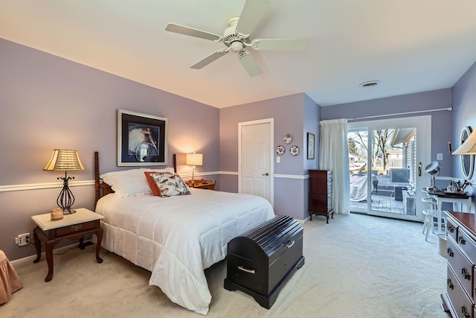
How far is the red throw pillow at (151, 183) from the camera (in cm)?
283.0
